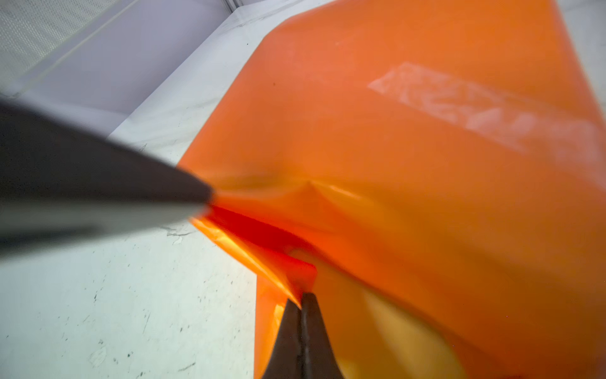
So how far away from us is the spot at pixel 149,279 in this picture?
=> Its depth is about 18.6 cm.
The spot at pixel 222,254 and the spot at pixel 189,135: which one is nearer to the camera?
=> The spot at pixel 222,254 is closer.
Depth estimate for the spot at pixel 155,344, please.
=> The camera is 15.2 cm from the spot at pixel 155,344.
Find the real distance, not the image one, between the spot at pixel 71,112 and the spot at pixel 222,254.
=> Best guess: 50.8 cm.
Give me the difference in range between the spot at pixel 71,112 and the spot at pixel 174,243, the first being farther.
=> 22.9 cm.
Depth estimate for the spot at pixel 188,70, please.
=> It's 44.5 cm away.
